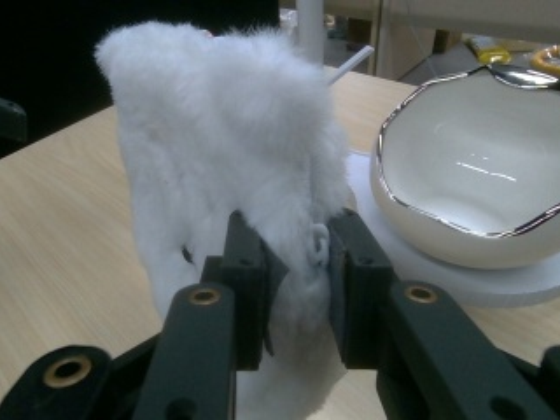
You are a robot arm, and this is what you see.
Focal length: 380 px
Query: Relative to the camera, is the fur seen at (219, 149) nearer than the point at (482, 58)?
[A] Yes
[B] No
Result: [A]
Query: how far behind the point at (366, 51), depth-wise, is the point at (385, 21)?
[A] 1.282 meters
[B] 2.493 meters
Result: [A]
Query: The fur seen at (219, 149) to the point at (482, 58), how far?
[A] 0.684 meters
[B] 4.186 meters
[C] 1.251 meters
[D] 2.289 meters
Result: [D]
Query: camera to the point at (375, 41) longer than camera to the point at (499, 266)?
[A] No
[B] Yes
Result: [B]
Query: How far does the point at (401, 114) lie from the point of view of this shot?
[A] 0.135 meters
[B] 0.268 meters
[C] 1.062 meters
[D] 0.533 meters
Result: [B]
